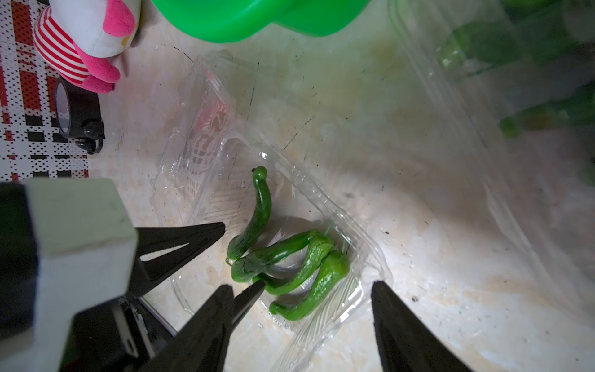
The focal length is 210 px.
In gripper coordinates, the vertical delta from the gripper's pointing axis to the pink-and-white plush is 12.8 cm up.
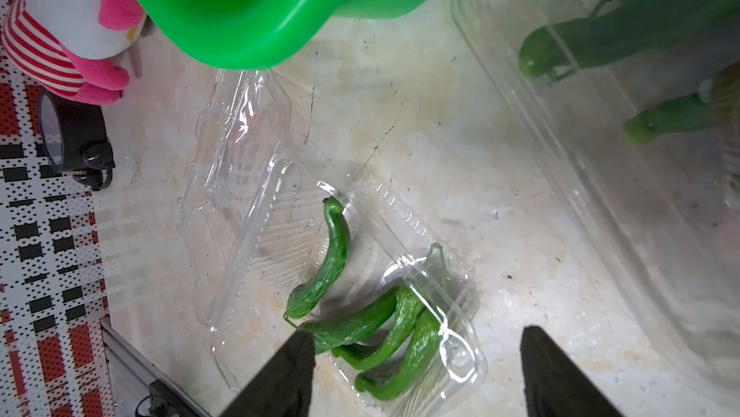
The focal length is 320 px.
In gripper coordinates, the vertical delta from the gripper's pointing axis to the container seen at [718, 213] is 2.4 cm up.
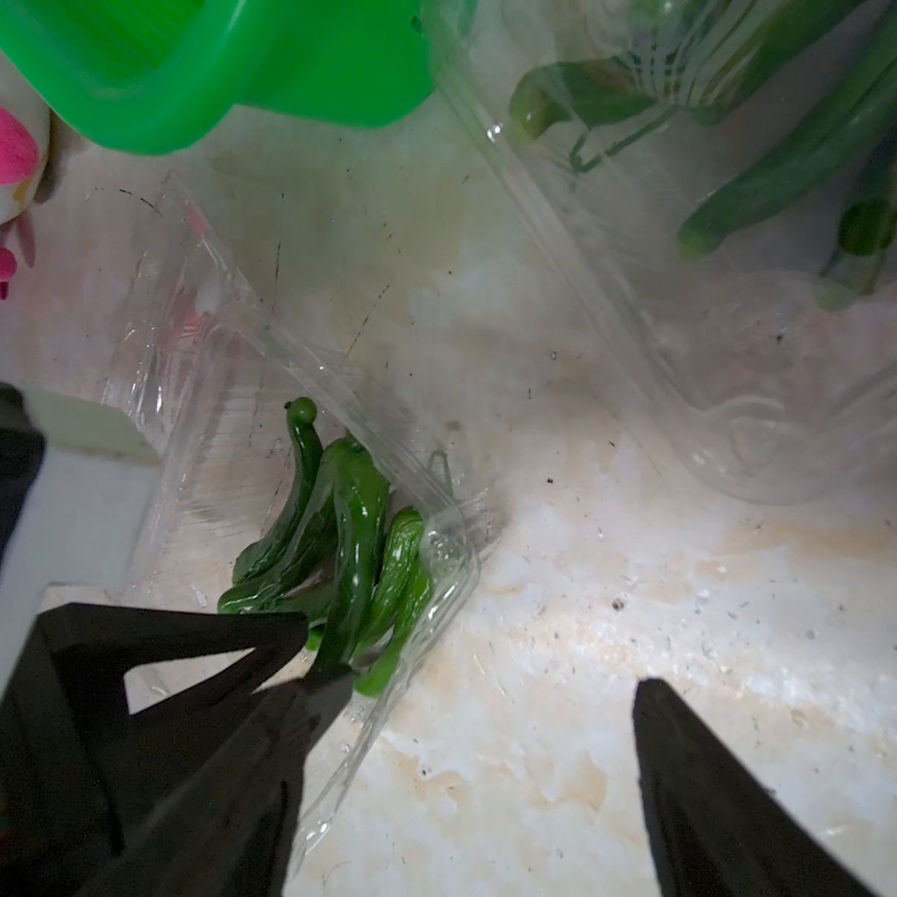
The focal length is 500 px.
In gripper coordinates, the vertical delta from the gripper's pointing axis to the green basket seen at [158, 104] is 10.1 cm up.
